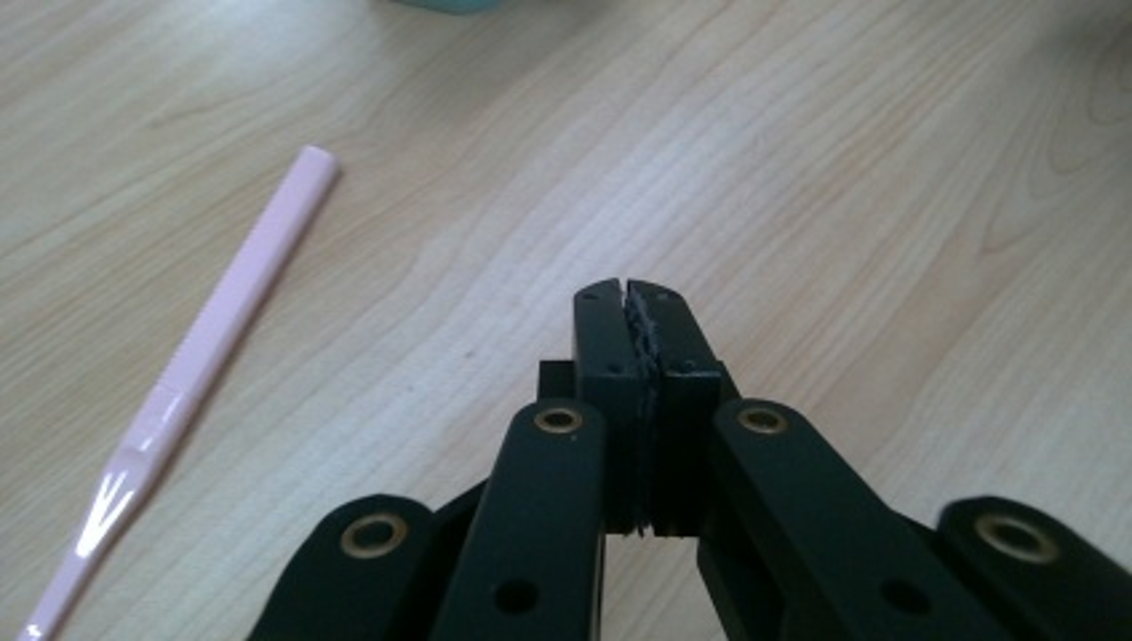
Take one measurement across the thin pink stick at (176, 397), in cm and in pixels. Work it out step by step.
Physical span ~ 1.5 cm
Edges: (153, 384), (197, 410)
Span in pixels = sqrt((197 - 153)**2 + (410 - 384)**2) = 51 px
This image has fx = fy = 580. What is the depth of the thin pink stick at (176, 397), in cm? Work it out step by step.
Distance = focal length * physical span / span in pixels = 580 * 1.5 / 51 = 17.1 cm
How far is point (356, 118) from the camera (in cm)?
19.6
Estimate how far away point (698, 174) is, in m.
0.20
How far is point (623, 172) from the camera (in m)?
0.20
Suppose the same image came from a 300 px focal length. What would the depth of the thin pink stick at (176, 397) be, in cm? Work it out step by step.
Distance = focal length * physical span / span in pixels = 300 * 1.5 / 51 = 8.8 cm
